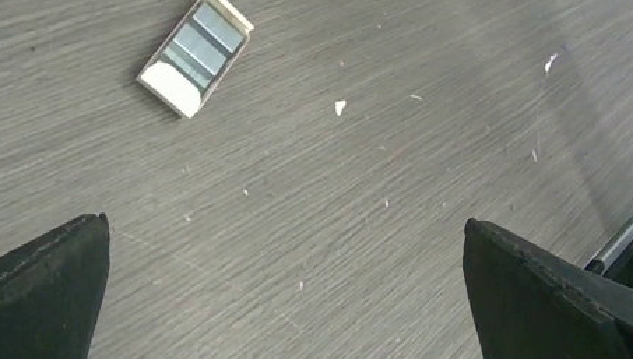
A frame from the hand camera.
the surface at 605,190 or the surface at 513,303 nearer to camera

The surface at 513,303 is closest.

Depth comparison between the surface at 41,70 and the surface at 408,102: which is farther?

The surface at 408,102 is further.

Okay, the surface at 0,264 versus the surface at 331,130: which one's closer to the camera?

The surface at 0,264 is closer to the camera.

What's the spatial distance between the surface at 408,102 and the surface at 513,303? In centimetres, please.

27.9 cm

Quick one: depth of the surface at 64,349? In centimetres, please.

Close to 12.0 cm.

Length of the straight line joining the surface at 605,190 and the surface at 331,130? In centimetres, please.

roughly 28.8 cm

